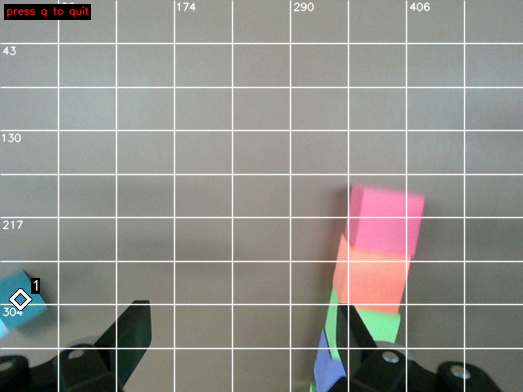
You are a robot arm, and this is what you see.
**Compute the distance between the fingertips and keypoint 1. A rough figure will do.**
367 mm

